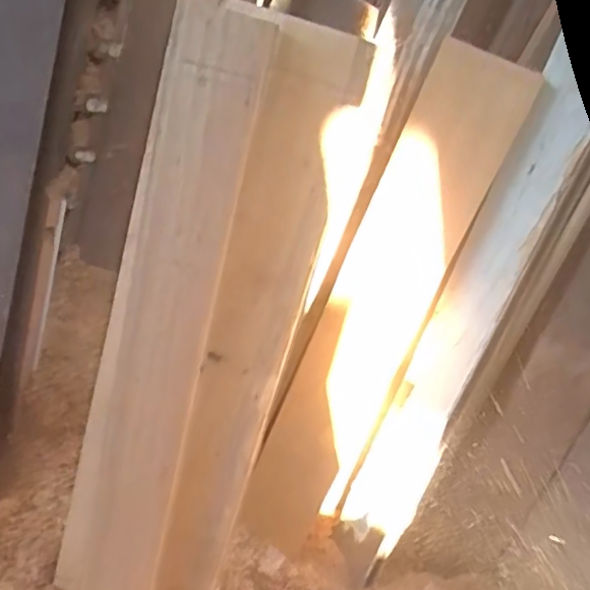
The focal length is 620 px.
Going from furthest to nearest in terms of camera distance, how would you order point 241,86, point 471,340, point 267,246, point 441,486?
point 441,486
point 471,340
point 267,246
point 241,86

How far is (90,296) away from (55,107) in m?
0.230

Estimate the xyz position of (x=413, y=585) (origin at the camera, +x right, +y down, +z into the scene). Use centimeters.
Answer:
(18.0, 44.1, 93.5)

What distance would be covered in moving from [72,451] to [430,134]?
602 mm

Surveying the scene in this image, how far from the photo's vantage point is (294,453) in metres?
0.816

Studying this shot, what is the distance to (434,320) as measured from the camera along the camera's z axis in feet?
2.431

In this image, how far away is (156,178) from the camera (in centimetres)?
61.4

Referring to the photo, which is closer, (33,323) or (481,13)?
(481,13)

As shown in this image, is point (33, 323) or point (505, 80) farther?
point (33, 323)

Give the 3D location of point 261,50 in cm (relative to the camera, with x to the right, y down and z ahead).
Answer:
(-3.0, -22.5, 56.7)

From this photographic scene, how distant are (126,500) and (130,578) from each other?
9.8cm

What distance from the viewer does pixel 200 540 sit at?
77.2 cm

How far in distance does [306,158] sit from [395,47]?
0.567 ft

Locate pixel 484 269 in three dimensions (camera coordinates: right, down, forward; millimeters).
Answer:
(214, -29, 695)

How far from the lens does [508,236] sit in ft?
2.216

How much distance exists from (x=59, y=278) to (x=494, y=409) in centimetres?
58.4

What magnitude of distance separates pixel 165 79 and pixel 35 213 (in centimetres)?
23.1

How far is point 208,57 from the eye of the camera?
0.556 metres

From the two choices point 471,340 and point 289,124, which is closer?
point 289,124

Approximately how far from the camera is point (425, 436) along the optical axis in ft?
2.606

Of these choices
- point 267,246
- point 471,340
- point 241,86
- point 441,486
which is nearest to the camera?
point 241,86

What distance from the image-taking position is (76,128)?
69.3cm

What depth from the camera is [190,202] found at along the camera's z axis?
598 millimetres
